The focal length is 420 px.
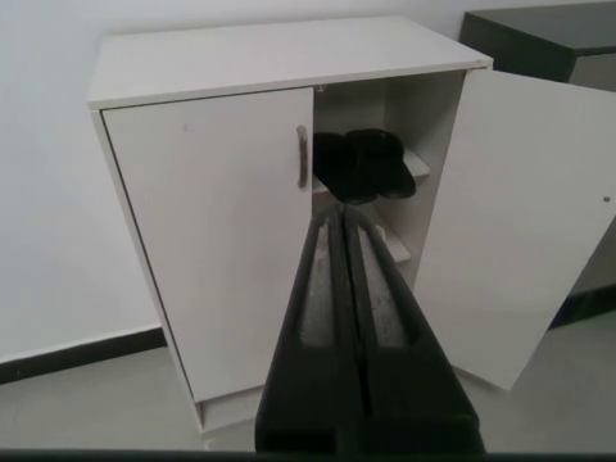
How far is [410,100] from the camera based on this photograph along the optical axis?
0.70 meters

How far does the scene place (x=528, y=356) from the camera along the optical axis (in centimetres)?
71.3

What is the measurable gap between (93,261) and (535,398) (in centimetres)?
98.7

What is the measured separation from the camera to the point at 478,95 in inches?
21.05

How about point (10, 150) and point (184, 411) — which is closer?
point (10, 150)

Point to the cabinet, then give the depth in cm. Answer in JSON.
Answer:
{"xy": [270, 58], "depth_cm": 49.6}

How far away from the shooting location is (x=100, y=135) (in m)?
0.41

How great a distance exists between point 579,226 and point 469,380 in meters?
0.53

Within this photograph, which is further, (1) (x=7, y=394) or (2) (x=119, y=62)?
(1) (x=7, y=394)

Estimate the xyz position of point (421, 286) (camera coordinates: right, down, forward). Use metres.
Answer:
(0.204, 0.101, 0.759)

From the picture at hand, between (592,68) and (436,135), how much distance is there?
0.22 m

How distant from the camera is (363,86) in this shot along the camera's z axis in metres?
0.76

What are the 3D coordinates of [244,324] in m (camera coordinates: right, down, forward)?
(-0.101, 0.147, 0.663)

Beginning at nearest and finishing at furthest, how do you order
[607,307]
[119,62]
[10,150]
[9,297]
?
[119,62]
[10,150]
[9,297]
[607,307]

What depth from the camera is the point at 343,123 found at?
0.79m

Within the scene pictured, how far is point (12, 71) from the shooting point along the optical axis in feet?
1.93

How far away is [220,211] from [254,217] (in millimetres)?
46

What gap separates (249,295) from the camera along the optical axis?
62.6 cm
